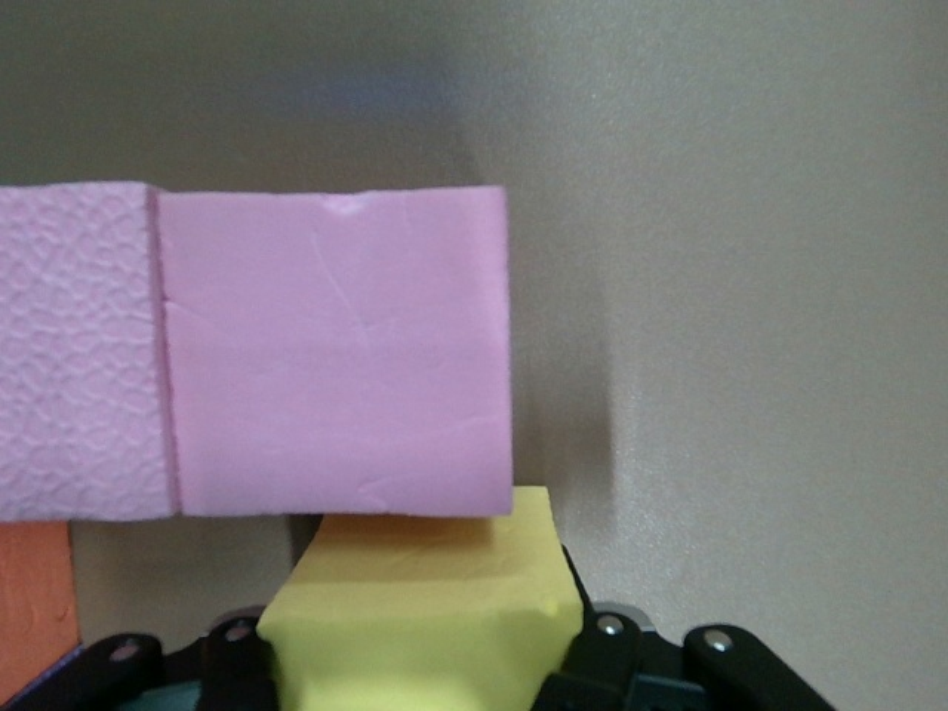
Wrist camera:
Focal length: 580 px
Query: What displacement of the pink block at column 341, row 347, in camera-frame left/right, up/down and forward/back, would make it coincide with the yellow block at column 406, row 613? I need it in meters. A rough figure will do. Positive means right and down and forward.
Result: [+0.01, +0.05, +0.00]
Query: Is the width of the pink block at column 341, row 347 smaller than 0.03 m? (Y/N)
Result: N
